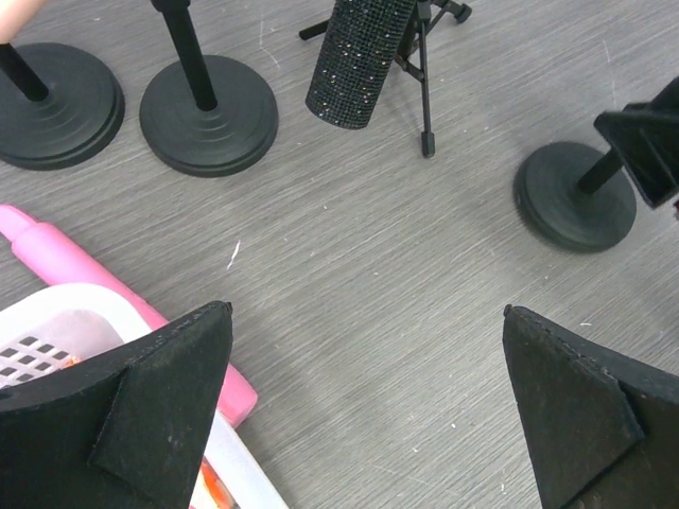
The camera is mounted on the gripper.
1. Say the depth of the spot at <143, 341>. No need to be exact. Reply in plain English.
Roughly 11 cm from the viewpoint.
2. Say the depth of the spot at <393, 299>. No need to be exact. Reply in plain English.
Roughly 37 cm from the viewpoint.
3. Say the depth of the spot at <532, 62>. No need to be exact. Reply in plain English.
Roughly 45 cm from the viewpoint.
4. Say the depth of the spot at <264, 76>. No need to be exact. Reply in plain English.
Roughly 42 cm from the viewpoint.
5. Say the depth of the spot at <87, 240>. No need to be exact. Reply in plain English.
Roughly 36 cm from the viewpoint.
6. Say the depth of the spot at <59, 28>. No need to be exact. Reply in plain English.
Roughly 42 cm from the viewpoint.
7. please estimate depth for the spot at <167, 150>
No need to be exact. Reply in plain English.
Estimated at 37 cm.
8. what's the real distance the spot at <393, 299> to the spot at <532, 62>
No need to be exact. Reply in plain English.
I'd say 29 cm.
